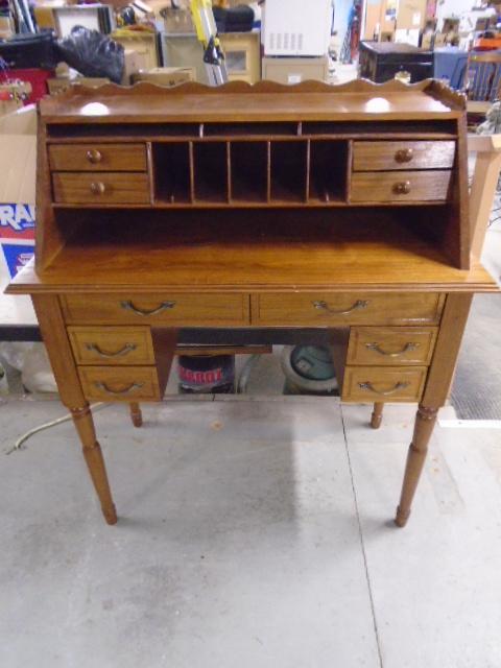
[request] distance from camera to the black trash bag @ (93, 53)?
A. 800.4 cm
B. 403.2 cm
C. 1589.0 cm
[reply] B. 403.2 cm
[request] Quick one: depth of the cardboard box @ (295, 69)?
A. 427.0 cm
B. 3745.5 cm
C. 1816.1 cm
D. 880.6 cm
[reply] A. 427.0 cm
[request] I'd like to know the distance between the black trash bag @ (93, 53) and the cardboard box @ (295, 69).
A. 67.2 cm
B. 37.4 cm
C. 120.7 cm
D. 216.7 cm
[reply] C. 120.7 cm
